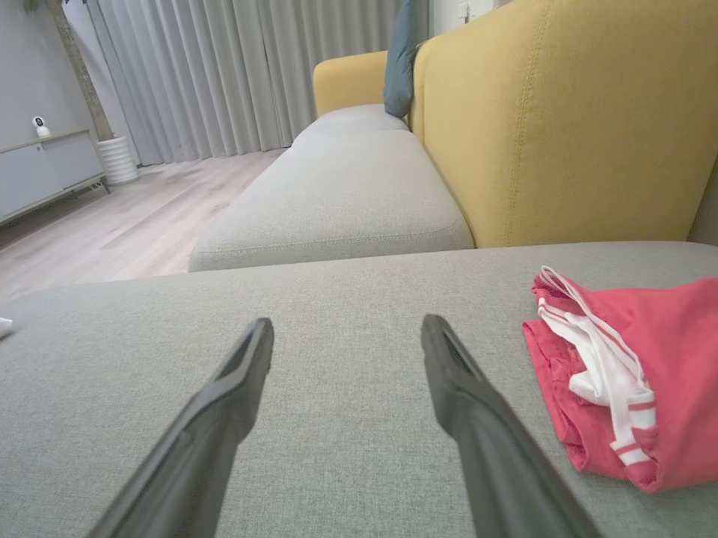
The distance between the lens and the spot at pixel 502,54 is 22.2 inches.
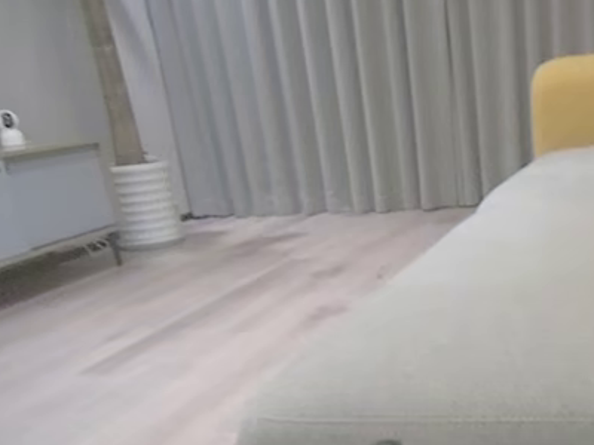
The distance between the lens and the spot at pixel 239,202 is 175.7 inches.
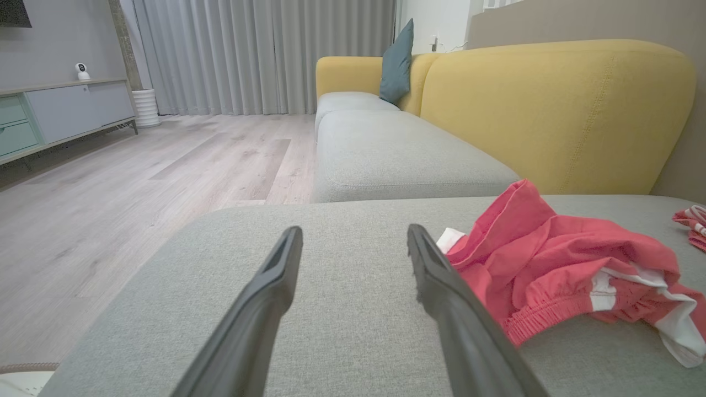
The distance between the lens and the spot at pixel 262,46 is 126.9 inches.
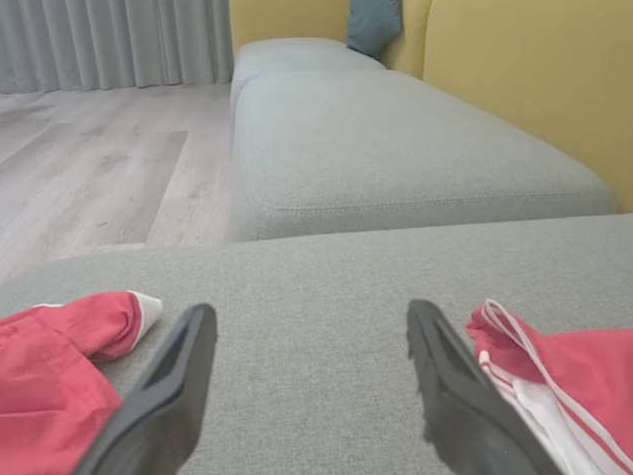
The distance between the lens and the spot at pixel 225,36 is 140.7 inches.
